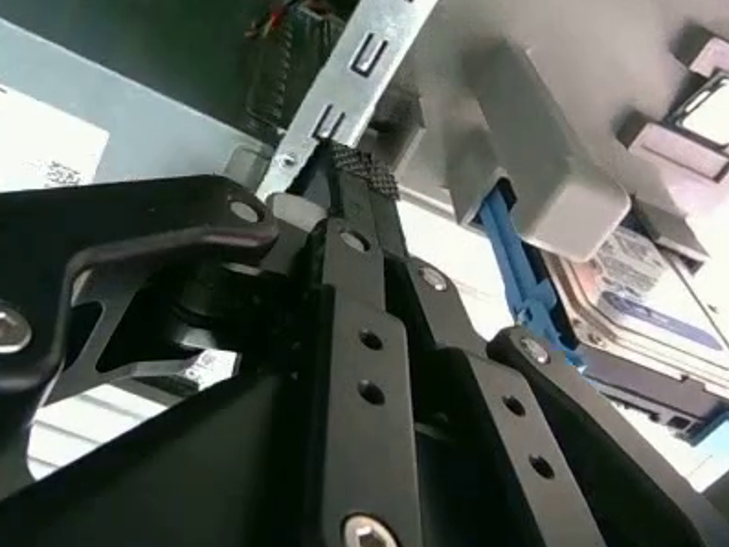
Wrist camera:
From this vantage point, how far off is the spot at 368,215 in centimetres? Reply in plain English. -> Close to 13.9 cm.
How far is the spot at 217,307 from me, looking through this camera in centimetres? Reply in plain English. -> Looks like 10.8 cm.
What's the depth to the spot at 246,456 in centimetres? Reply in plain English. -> Approximately 7.7 cm.
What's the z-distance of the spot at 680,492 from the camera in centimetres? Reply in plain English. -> Maybe 10.0 cm.
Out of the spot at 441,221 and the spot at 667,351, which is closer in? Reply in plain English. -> That's the spot at 667,351.
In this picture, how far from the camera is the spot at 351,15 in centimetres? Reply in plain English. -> It's 17.8 cm away.
